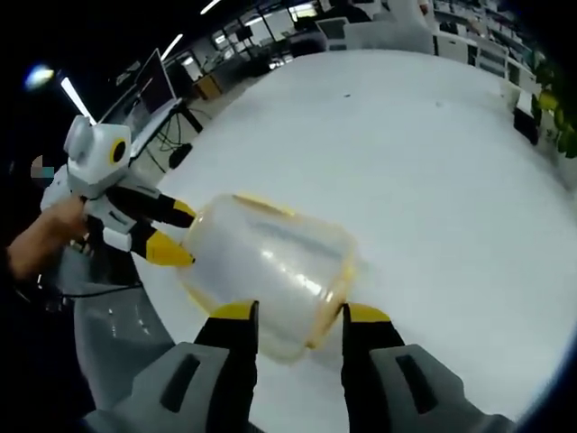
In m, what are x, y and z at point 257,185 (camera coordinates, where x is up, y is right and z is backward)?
(0.055, -0.062, -0.301)

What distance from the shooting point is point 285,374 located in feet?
0.492

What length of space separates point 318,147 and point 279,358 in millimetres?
302

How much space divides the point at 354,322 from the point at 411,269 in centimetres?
12.0

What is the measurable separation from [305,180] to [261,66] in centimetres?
520.2

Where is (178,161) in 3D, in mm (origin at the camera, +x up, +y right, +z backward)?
(181, -364, -496)

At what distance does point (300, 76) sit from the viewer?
0.546m

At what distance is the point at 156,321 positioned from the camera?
0.843ft

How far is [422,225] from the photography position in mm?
179

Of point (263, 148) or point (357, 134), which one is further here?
point (263, 148)

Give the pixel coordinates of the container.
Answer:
(265, 271)

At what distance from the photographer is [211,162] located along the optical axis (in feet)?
1.335

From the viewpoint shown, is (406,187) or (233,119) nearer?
(406,187)

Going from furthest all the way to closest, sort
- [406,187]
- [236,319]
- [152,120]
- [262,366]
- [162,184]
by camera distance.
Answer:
[152,120] → [162,184] → [406,187] → [262,366] → [236,319]

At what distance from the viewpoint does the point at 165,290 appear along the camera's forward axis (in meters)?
0.265

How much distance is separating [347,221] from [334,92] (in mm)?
365

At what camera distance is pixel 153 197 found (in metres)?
0.183

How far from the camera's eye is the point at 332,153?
10.97 inches
